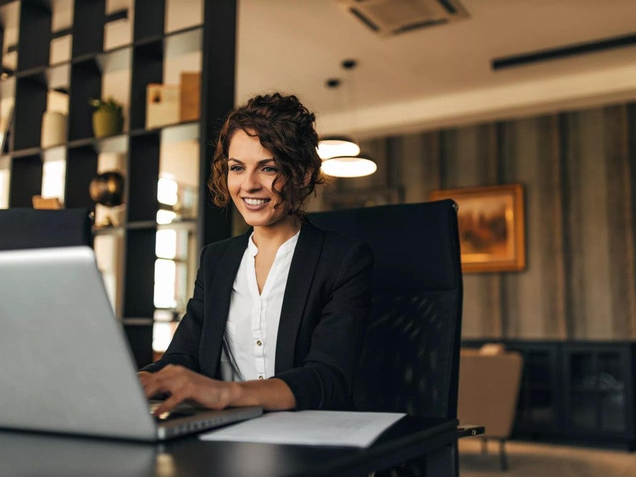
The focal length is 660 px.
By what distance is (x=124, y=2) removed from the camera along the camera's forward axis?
4206 millimetres

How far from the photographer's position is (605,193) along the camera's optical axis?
18.6ft

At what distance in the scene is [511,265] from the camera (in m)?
5.97

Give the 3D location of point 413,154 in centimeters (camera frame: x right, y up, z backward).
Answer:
(96, 85, -659)

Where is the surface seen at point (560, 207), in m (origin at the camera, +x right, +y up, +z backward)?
(2.16, 0.28, -5.84)

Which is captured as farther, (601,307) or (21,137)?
(601,307)

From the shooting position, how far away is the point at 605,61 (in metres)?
5.20

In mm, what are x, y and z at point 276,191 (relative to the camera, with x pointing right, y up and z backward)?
(-86, 97, -1352)

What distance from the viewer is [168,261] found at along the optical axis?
7.48 meters

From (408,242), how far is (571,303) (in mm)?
4743

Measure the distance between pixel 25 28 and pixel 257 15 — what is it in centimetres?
143

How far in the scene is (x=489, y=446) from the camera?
5091 millimetres

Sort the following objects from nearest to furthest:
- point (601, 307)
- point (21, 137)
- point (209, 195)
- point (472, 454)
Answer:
1. point (209, 195)
2. point (21, 137)
3. point (472, 454)
4. point (601, 307)

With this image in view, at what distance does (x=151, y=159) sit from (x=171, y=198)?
4173mm

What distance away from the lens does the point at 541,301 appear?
5841 millimetres

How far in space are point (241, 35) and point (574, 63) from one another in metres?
2.67

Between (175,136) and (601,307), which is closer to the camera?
(175,136)

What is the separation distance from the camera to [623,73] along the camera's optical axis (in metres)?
5.37

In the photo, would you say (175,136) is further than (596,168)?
No

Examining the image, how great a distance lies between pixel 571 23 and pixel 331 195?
3.02 meters

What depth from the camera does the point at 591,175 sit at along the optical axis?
226 inches

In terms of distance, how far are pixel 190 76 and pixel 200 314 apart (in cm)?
203

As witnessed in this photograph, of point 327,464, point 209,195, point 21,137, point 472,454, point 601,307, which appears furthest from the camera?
point 601,307
